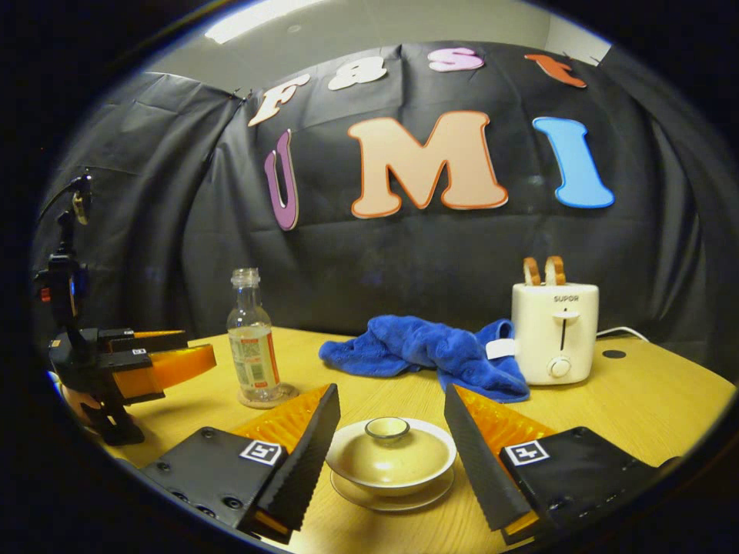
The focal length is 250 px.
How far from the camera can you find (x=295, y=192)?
2.265ft

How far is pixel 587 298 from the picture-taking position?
0.233 meters

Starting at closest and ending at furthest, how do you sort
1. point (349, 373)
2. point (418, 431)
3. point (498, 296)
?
point (418, 431), point (349, 373), point (498, 296)

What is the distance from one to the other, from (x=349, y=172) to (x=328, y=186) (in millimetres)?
75

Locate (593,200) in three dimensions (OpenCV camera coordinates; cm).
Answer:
(51.7, -21.5, 37.5)

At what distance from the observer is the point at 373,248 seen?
620 millimetres

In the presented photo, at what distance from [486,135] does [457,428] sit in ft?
2.238

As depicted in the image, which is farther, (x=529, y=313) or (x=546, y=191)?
(x=546, y=191)

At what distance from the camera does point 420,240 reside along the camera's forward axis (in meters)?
0.570

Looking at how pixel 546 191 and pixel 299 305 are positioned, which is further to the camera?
pixel 299 305

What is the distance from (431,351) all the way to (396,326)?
82 mm

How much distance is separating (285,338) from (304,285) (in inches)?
7.20

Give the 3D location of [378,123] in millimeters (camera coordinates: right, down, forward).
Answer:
(10, -506, 592)

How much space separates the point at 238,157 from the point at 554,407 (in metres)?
1.264

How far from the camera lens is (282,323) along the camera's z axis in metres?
0.767

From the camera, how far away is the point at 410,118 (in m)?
0.562

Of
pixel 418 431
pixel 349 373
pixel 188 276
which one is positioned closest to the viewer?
pixel 418 431

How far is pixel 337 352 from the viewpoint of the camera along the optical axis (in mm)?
429

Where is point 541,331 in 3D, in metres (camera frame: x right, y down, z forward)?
(0.235, 0.085, 0.273)

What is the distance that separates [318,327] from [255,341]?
0.435 metres

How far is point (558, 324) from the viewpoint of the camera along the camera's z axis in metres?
0.255

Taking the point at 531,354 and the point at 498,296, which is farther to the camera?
the point at 498,296

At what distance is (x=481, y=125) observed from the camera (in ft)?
1.595
